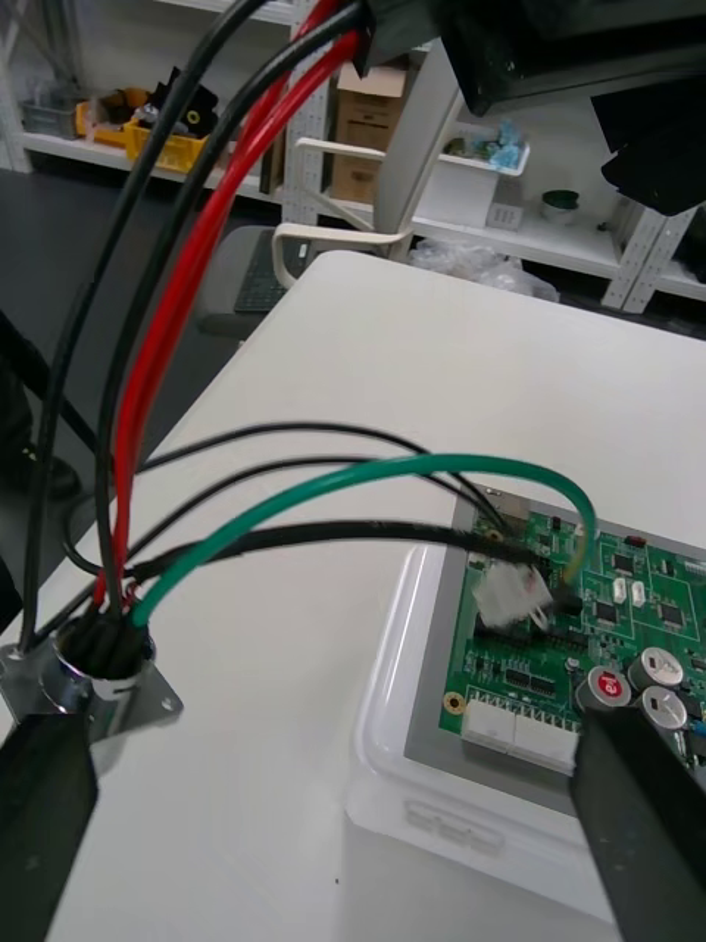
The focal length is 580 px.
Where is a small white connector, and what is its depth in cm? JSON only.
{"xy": [515, 598], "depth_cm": 28.2}
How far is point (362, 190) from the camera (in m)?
2.523
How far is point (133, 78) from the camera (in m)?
2.772
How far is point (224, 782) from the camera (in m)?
0.340
